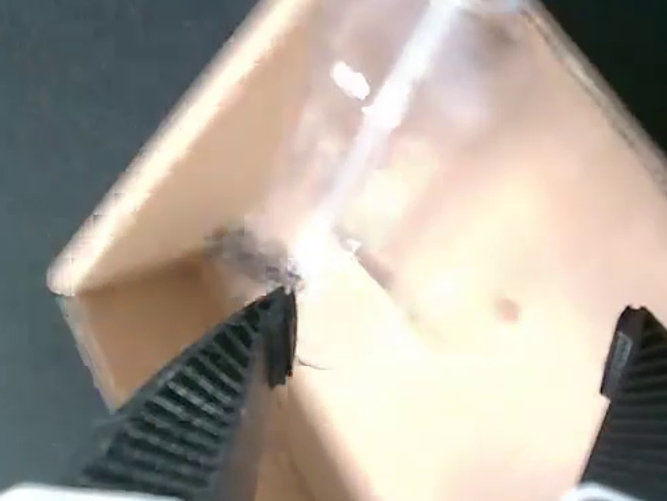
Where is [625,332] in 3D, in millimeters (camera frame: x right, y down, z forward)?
(53, 15, 111)

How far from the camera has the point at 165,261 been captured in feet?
0.718

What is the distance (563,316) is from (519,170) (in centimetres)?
3.9

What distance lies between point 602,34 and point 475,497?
0.429 feet

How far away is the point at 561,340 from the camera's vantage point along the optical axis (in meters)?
0.159

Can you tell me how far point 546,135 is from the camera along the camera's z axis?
15.2cm

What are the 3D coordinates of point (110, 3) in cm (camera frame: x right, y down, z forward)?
(-8.9, -9.8, 24.4)

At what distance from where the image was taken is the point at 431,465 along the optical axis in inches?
7.46

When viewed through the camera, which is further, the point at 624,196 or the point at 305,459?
the point at 305,459

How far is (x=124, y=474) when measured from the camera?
8.9 centimetres

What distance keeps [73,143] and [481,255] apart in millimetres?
192

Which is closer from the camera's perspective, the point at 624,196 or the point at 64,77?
the point at 624,196

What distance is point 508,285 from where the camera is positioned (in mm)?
165

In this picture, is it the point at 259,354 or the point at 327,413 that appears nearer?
the point at 259,354

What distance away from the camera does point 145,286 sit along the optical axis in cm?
21.7

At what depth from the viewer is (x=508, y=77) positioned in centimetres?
15.5

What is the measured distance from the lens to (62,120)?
272 millimetres

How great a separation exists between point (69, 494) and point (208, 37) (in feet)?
0.570

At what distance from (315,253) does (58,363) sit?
0.173 m

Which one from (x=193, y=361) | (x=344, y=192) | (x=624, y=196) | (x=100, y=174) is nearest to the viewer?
(x=193, y=361)

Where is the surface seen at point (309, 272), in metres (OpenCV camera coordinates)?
(-0.008, 0.007, 0.206)

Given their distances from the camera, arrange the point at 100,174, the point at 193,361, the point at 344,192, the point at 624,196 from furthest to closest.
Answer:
the point at 100,174 → the point at 344,192 → the point at 624,196 → the point at 193,361

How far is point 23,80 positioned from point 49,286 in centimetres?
9.8
